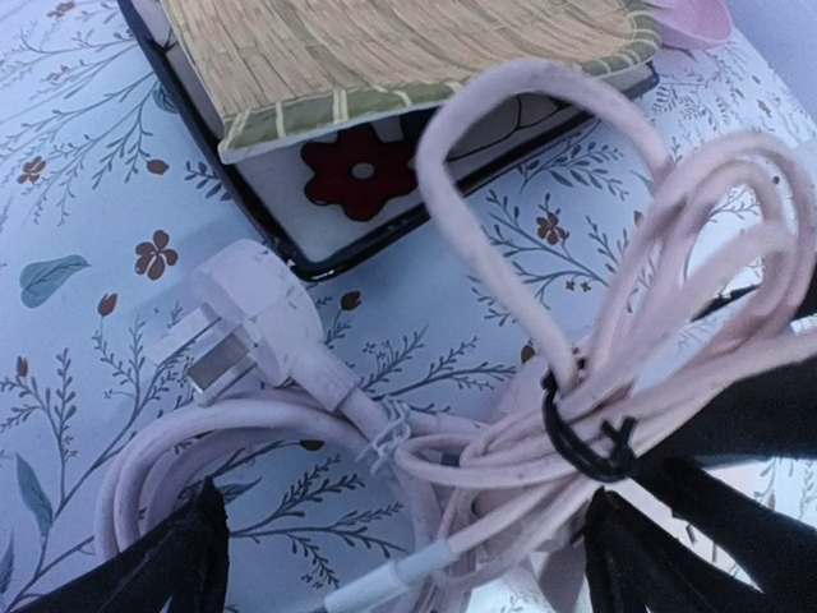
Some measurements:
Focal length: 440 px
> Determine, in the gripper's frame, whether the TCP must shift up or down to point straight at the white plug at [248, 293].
up
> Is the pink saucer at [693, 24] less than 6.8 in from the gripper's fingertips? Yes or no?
no
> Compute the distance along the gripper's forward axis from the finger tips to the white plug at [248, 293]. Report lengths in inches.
0.8 in
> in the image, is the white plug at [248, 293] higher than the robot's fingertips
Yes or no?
yes
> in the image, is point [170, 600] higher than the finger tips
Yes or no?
no
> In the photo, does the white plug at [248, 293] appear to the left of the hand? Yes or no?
yes
